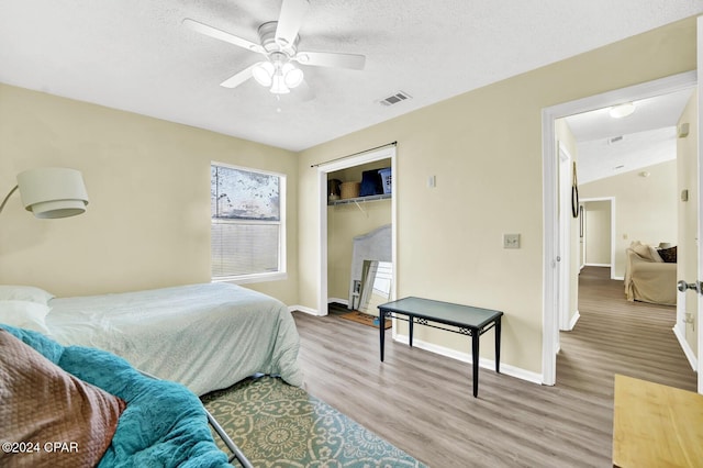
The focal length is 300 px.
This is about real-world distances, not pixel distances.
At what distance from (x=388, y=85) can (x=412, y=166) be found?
91 cm

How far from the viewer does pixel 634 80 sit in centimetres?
204

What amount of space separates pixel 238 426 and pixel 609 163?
7833 mm

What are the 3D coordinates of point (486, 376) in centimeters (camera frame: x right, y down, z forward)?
(115, 122, 256)

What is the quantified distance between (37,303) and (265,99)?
239 centimetres

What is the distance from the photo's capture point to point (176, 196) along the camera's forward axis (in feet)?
11.4

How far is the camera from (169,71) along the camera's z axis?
7.88ft

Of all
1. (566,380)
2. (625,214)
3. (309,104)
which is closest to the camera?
(566,380)

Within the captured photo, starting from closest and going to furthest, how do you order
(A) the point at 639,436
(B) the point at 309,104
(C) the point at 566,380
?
(A) the point at 639,436 < (C) the point at 566,380 < (B) the point at 309,104

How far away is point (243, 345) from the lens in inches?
91.1

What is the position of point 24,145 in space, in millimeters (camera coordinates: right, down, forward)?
(-2861, -774, 2619)

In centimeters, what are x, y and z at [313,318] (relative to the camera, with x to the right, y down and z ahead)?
(-55, 122, 436)

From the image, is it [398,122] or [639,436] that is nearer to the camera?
[639,436]

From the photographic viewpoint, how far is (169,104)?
9.85ft

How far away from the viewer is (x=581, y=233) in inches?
399

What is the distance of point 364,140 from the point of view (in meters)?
3.79

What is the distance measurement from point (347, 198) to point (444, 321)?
9.17 ft

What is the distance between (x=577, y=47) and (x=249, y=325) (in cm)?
318

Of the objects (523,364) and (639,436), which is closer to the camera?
(639,436)

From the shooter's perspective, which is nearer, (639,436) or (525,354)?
(639,436)

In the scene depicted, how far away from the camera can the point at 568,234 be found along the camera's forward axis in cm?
370

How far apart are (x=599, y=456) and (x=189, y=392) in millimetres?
2110

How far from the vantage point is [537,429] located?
187 cm
